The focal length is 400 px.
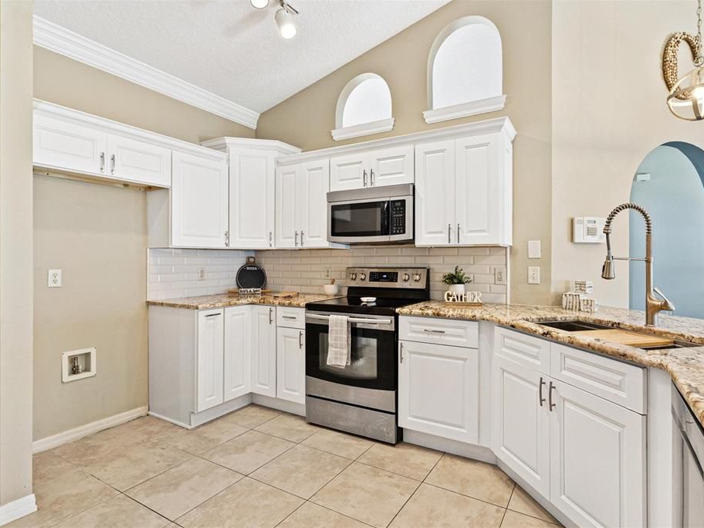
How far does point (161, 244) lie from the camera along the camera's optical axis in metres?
3.33

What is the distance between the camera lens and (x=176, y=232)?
3.29 m

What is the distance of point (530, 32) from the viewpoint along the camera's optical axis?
115 inches

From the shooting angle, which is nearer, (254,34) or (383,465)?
(383,465)

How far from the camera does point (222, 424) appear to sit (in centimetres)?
318

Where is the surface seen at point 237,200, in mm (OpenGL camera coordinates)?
(-1030, 578, -3687)

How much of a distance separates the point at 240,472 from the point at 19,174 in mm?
2024

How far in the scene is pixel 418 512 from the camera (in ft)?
6.68

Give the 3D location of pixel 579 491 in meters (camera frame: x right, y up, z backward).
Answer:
(1.00, -1.00, -1.72)

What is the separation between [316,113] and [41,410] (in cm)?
325

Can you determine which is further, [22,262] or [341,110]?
[341,110]

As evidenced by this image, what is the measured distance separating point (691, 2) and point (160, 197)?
4.11 meters

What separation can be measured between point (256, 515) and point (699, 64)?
10.6ft

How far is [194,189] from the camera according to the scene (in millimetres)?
3411

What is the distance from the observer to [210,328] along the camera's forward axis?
3.18m

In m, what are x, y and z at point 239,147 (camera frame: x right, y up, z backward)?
(-1.01, 1.06, -3.68)

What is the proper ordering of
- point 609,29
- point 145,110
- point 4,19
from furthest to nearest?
1. point 145,110
2. point 609,29
3. point 4,19

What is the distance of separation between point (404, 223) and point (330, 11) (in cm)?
172

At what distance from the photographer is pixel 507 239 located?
2874 mm

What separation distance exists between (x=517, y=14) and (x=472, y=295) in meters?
2.15

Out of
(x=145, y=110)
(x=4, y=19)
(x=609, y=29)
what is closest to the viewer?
(x=4, y=19)

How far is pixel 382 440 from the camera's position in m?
2.81
